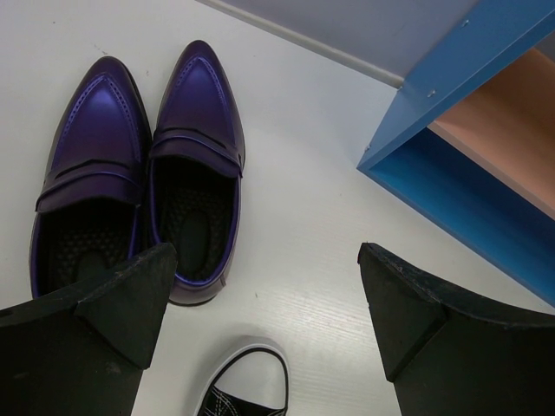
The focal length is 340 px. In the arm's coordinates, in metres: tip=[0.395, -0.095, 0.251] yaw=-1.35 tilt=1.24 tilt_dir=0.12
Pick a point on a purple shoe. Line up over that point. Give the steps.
Purple shoe: at (197, 153)
Going straight down, the gripper lands at: (218, 291)
Gap right in the image: about -0.029 m
Gap up in the image: about 0.118 m
Image right, in the arm's axes = (cos(yaw), sin(yaw)) = (cos(-1.35), sin(-1.35)) = (0.219, -0.976)
Image up, in the arm's axes = (-sin(yaw), cos(yaw)) = (0.976, 0.219)
Move = gap right * image right + gap up * image up = -0.029 * (0.219, -0.976) + 0.118 * (0.976, 0.219) = (0.109, 0.054) m
Goal = tip + move = (0.395, -0.095) + (0.109, 0.054) = (0.504, -0.041) m
Length of the move = sqrt(0.109^2 + 0.054^2) = 0.122 m
Already lined up (within 0.02 m)? 0.122 >= 0.02, so no
